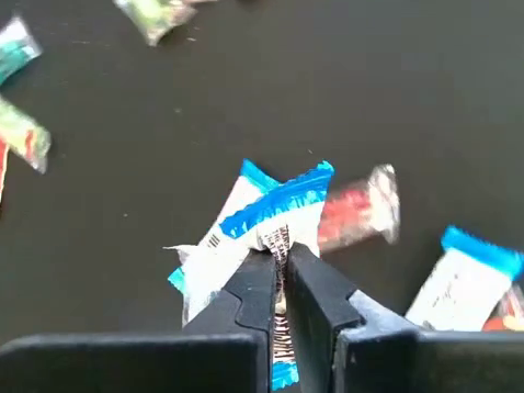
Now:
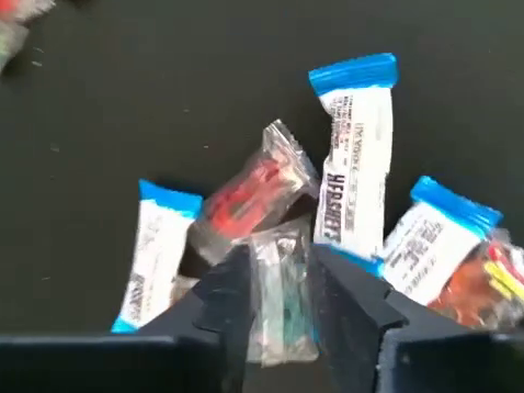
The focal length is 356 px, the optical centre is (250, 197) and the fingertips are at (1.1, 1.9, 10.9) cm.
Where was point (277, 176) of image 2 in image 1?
[367, 210]
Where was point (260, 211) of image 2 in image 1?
[337, 229]
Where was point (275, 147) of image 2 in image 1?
[377, 186]
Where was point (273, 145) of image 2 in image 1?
[376, 183]
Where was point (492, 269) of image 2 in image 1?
[511, 323]
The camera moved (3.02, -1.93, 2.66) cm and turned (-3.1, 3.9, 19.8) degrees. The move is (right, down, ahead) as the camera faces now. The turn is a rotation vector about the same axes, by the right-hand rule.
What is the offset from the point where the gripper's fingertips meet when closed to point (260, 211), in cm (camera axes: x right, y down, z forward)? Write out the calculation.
Match in image 1: (337, 229)
Lens distortion: small
Without the rotation = (337, 229) rotated by (3.1, -3.9, -19.8) degrees = (314, 183)
Shift in x = 314 - 260 = 54 px
Pixels from centre = 314 - 250 = 64 px
Depth = (focal length * move right - pixels from centre * move ahead) / shift = (356 * 3.02 - 64 * 2.66) / 54 = (1075.12 - 170.24) / 54 = 904.88 / 54 = 16.8 cm
Right of the camera = (x - centre x) * depth / focal length = (260 - 250) * 16.8 / 356 = 0.5 cm
Down from the camera = (y - centre y) * depth / focal length = (211 - 197) * 16.8 / 356 = 0.7 cm
Offset = (right, down, depth) - fingertips = (0.5, 0.7, 16.8) - (1.1, 1.9, 10.9) = (-0.6, -1.2, 5.9) cm
Would the fingertips close on that exact spot? no
